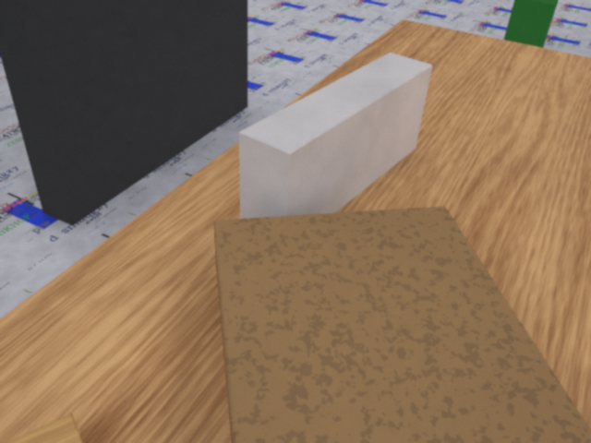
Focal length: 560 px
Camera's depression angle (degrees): 37 degrees
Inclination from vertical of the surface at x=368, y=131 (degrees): 0 degrees
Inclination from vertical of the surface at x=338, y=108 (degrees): 90 degrees
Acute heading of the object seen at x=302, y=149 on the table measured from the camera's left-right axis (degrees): 53 degrees
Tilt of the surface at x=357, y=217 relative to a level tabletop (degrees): 0 degrees
